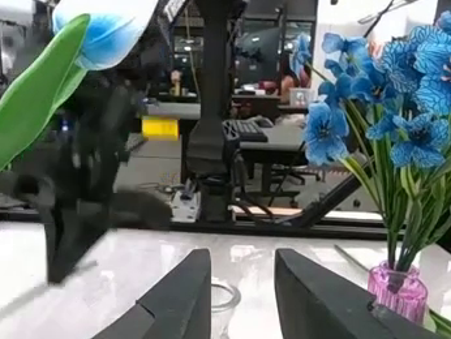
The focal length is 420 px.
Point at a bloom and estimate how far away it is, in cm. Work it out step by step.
Position in the image: (326, 125)
Opposite edges: (326, 104), (326, 163)
Size in the image = 163 - 104 = 59 px
Real size ≈ 3.6 cm
Depth = focal length * real size / size in the image = 420 * 3.6 / 59 = 25.6 cm
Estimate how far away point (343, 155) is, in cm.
25.6
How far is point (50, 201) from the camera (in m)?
0.40
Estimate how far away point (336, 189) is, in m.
0.68
